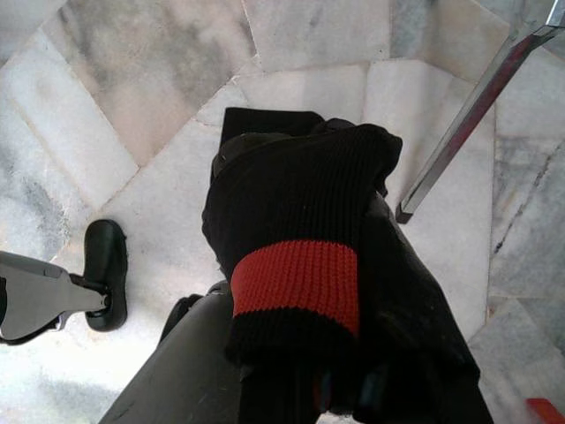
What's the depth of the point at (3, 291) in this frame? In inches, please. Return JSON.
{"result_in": 14.5}
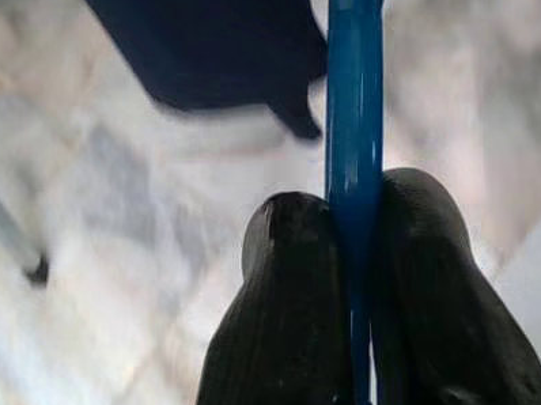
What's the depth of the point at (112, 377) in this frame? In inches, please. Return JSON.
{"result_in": 29.9}
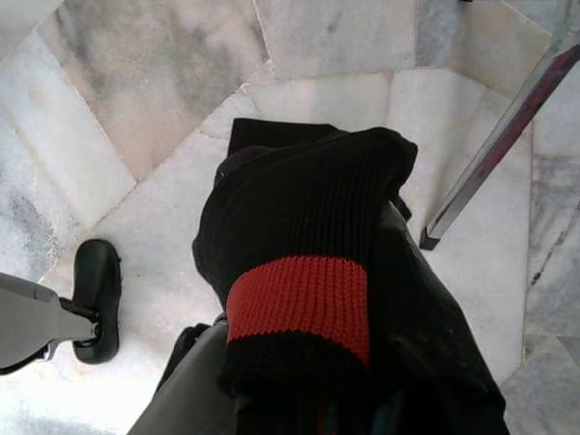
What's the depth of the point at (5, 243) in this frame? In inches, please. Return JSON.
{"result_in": 25.8}
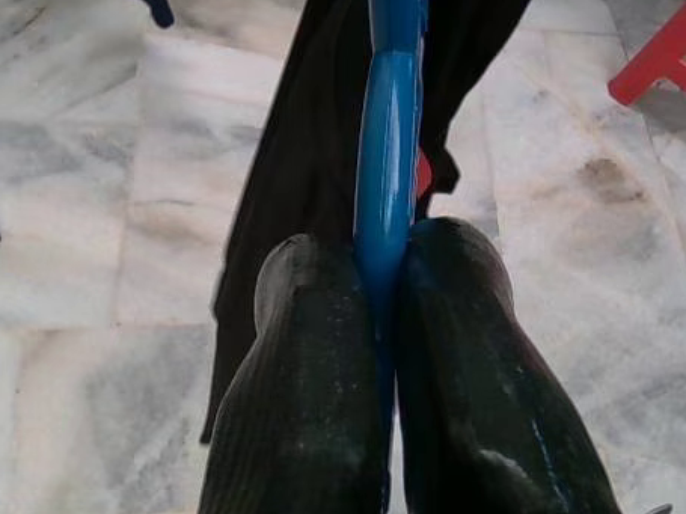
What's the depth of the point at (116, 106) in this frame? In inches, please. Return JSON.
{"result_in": 41.6}
